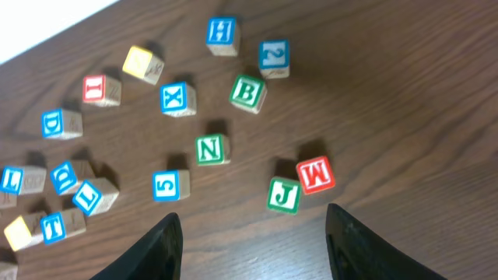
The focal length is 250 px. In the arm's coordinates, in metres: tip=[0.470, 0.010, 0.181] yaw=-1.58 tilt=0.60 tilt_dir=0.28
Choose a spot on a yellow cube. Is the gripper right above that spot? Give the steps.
Yellow cube: at (23, 230)
Where the gripper would land: (276, 197)
Offset right in the picture ≈ -0.302 m
Offset up in the picture ≈ -0.048 m
Picture right, in the arm's axes = (cos(yaw), sin(yaw)) = (cos(-1.58), sin(-1.58)) = (-0.009, -1.000)
Picture up, in the arm's axes = (-sin(yaw), cos(yaw)) = (1.000, -0.009)
Move = offset right × picture right + offset up × picture up = -0.302 × (-0.009, -1.000) + (-0.048) × (1.000, -0.009) = (-0.045, 0.302) m
Target = tip + move = (0.470, 0.010) + (-0.045, 0.302) = (0.425, 0.312) m
Length of the move = √((-0.045)² + 0.302²) = 0.305 m
Lined up (within 0.02 m)? 0.305 ≥ 0.02, so no
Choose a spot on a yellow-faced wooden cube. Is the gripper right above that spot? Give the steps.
Yellow-faced wooden cube: at (144, 65)
Where the gripper would land: (276, 197)
Offset right in the picture ≈ -0.149 m
Offset up in the picture ≈ 0.144 m
Picture right, in the arm's axes = (cos(yaw), sin(yaw)) = (cos(-1.58), sin(-1.58)) = (-0.009, -1.000)
Picture up, in the arm's axes = (-sin(yaw), cos(yaw)) = (1.000, -0.009)
Move = offset right × picture right + offset up × picture up = -0.149 × (-0.009, -1.000) + 0.144 × (1.000, -0.009) = (0.145, 0.148) m
Target = tip + move = (0.470, 0.010) + (0.145, 0.148) = (0.615, 0.158) m
Length of the move = √(0.145² + 0.148²) = 0.207 m
Lined up (within 0.02 m)? 0.207 ≥ 0.02, so no
